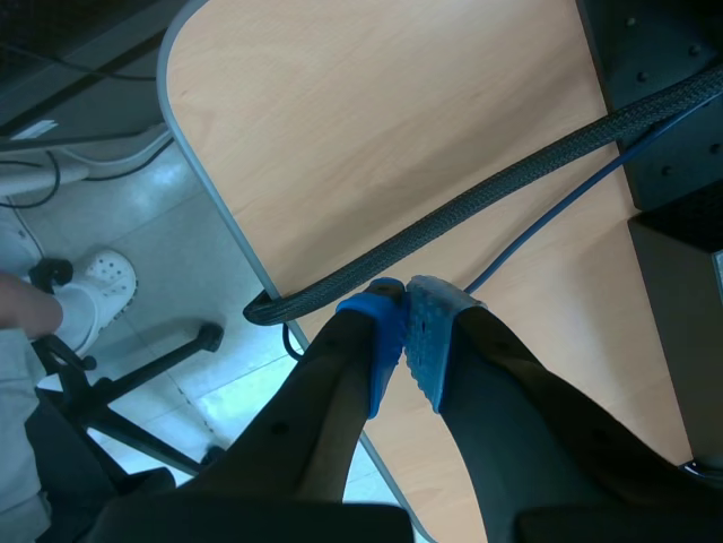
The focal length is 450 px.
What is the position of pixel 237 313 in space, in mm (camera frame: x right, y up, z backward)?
(-327, -87, -1140)

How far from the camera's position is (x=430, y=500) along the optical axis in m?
0.37

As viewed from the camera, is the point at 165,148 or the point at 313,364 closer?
the point at 313,364

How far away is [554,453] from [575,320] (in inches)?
10.96

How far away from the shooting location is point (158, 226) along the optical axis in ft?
3.45

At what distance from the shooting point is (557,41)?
25.4cm

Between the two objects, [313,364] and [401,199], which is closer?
[313,364]

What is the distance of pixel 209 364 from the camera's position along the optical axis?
3.914 feet

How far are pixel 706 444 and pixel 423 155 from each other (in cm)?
29.3

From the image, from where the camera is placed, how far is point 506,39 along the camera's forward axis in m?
0.25

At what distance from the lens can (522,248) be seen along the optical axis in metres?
0.30

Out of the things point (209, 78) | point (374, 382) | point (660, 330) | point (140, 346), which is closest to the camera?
point (374, 382)

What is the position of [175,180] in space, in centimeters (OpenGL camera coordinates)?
(-43.3, 22.7, -101.1)

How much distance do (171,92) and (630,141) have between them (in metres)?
0.28

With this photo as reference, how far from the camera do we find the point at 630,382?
1.099 feet

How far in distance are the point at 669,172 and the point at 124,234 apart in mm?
1095

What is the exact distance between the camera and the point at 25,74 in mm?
408

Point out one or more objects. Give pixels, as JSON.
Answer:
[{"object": "thick black cable", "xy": [452, 221]}]
